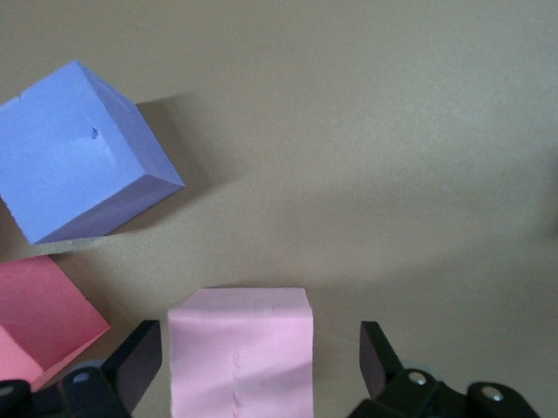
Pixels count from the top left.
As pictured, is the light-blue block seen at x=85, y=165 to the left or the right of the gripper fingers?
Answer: left
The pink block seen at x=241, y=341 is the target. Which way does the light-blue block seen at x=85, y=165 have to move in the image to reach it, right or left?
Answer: right
